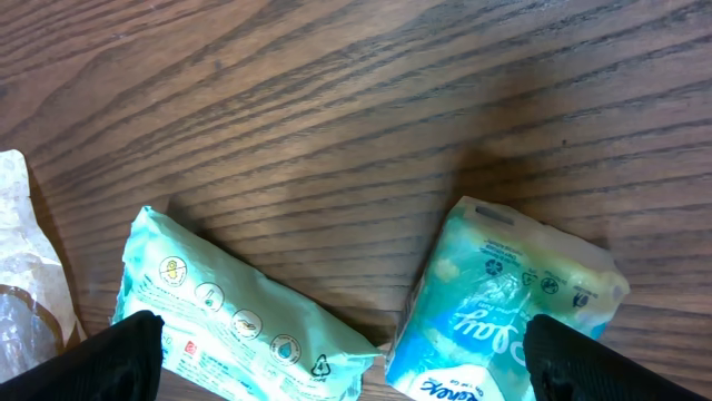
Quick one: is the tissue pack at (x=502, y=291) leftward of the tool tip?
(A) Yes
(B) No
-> B
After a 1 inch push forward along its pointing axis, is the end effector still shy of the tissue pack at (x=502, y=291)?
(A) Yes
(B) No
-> B
